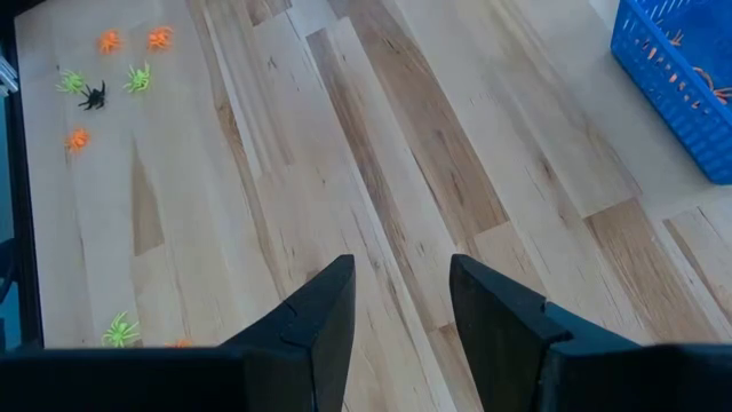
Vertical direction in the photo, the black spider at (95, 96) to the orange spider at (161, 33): up.
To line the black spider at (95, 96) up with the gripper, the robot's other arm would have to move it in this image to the right.
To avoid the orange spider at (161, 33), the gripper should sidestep right.
